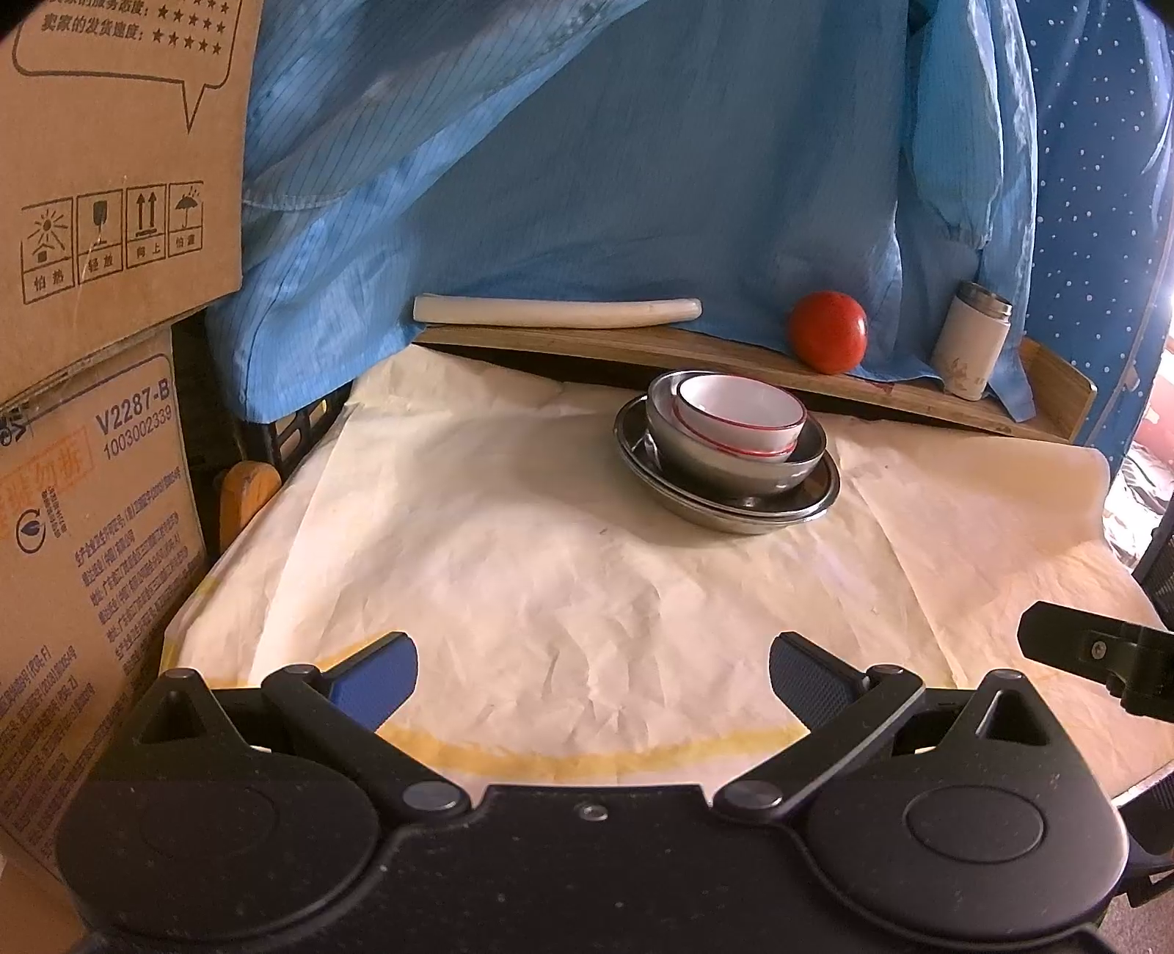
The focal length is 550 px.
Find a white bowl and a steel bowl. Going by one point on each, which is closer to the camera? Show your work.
White bowl: pixel (742, 419), depth ≈ 33.7 cm
Steel bowl: pixel (727, 459), depth ≈ 30.5 cm
Comparison: 30.5 < 33.7
Closer: steel bowl
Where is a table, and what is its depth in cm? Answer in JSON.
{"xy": [514, 588], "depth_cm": 27.2}
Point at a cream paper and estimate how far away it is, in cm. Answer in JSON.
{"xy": [478, 529], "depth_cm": 30.4}
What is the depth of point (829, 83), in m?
0.302
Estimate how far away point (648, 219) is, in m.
0.393
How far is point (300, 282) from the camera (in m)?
0.234
